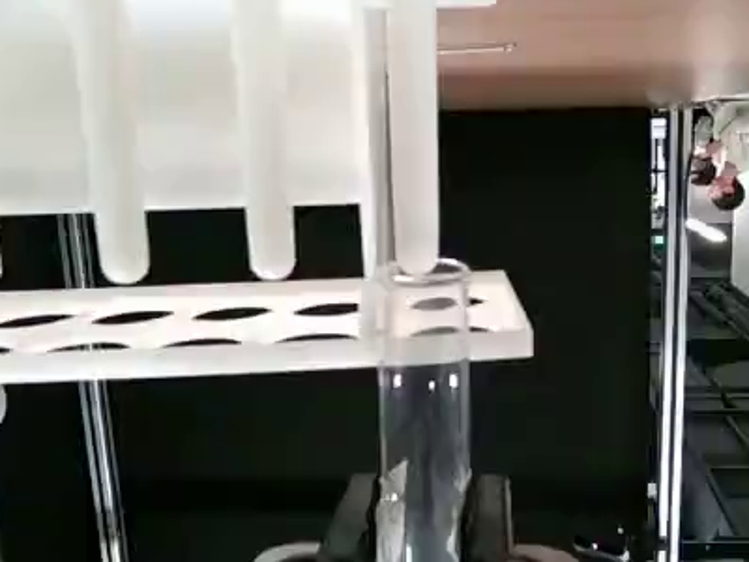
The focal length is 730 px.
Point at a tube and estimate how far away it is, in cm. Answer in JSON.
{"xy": [422, 311], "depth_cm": 13.9}
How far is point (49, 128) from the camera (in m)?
0.18
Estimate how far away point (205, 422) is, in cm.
146.0
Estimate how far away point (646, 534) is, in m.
1.43
